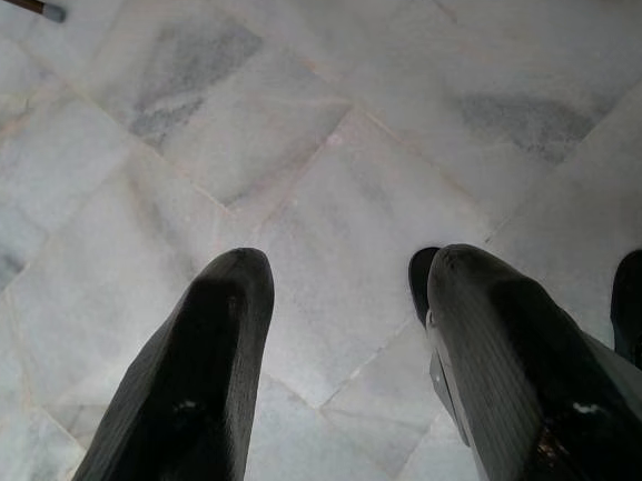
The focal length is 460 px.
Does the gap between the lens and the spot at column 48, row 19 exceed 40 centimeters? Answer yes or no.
Yes
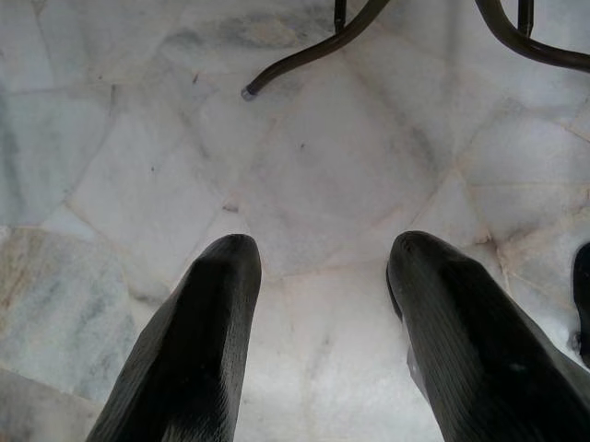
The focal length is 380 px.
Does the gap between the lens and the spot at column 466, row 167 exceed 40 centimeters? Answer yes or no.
Yes
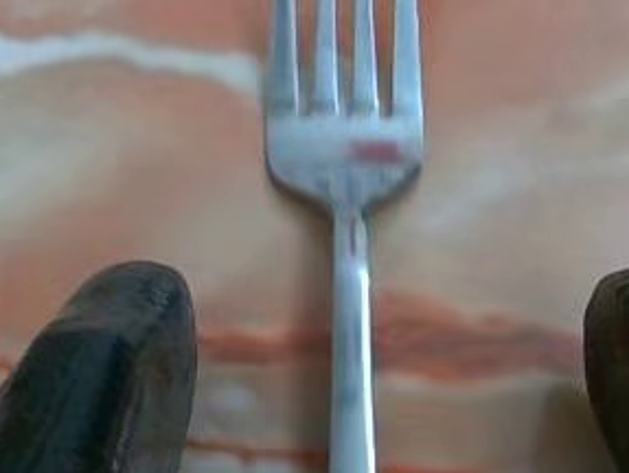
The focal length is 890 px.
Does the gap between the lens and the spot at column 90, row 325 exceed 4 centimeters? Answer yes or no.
Yes
